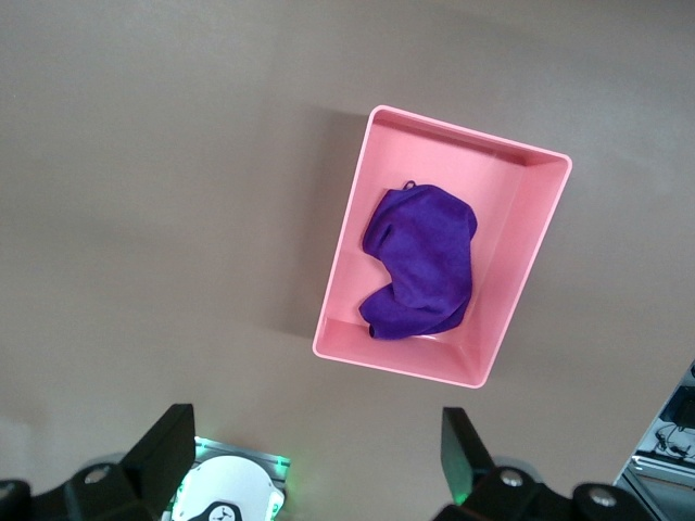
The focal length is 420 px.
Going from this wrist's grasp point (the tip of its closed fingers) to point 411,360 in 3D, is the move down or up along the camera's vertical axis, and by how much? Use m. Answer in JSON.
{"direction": "down", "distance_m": 0.081}

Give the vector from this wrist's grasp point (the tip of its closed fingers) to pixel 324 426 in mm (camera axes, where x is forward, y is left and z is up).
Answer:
(553, 34, -221)

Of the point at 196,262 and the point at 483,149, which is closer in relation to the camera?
the point at 483,149

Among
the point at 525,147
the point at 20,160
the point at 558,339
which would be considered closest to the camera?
the point at 525,147

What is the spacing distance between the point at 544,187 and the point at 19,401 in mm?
873

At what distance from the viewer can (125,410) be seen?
2.293ft

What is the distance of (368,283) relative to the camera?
63.5 centimetres

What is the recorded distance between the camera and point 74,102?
545 millimetres

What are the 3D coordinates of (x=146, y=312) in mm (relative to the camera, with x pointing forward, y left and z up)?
(642, 313, -77)

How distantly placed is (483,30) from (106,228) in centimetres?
57.9

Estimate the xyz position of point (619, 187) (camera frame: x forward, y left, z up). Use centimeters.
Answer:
(59.5, -38.5, 10.7)

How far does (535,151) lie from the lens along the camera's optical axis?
498 mm

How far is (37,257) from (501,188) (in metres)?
0.680

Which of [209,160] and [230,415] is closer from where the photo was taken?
[209,160]

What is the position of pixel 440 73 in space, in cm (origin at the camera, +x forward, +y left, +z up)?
(54.5, -11.7, 24.6)

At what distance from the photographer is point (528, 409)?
0.714 m

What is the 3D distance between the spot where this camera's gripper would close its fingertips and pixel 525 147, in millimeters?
439

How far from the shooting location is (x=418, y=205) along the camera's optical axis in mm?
581

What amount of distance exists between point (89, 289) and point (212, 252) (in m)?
0.200

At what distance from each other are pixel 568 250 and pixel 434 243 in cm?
21.0

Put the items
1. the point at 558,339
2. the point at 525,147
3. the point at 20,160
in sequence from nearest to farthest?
the point at 525,147 < the point at 20,160 < the point at 558,339

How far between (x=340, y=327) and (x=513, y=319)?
27.2 centimetres

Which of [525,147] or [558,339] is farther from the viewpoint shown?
[558,339]

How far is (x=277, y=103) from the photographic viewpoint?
0.551 m

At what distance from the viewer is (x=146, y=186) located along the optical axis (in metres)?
0.581

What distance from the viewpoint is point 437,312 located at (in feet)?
2.027

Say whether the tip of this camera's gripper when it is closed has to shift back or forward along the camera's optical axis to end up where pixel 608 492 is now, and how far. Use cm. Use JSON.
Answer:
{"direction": "back", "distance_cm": 6.8}
